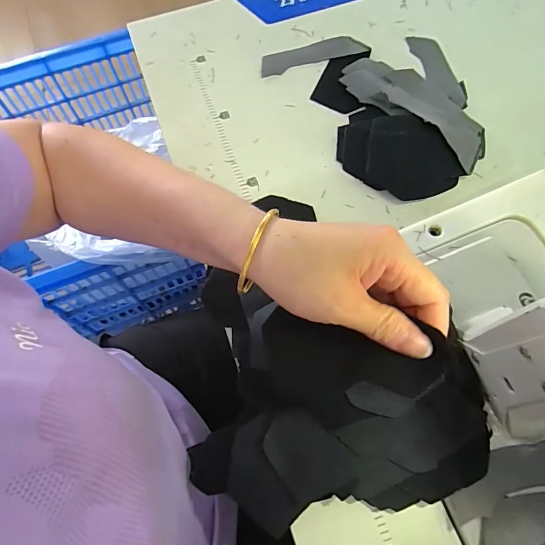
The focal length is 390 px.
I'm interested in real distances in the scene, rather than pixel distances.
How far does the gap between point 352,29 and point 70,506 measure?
557 mm

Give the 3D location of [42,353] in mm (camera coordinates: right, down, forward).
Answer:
(-108, 38, 183)

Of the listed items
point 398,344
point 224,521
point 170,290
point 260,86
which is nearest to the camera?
point 398,344

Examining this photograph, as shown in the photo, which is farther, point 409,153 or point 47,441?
point 409,153

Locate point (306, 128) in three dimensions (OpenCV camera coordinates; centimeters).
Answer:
(3.8, -16.2, 43.9)

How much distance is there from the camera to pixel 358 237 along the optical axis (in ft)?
0.690

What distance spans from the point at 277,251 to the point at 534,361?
15.5 centimetres

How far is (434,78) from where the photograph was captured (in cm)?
45.4

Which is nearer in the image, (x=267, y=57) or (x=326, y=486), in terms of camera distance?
(x=326, y=486)

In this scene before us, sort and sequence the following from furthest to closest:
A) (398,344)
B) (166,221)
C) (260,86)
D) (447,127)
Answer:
1. (260,86)
2. (447,127)
3. (166,221)
4. (398,344)

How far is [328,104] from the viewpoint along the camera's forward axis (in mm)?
452

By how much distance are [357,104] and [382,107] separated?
29 millimetres

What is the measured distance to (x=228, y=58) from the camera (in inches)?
19.13

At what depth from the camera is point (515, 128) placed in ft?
1.413

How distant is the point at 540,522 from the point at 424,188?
0.287m

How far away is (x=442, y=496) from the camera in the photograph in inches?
11.18

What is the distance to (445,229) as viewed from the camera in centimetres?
36.8

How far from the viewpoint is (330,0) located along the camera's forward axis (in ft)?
1.738

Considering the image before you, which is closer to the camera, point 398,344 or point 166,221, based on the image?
point 398,344

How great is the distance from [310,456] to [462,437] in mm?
112

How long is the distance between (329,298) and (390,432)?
13.9 cm

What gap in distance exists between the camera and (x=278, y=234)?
0.711ft

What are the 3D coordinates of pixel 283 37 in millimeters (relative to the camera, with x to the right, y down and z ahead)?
(14, -298, 493)
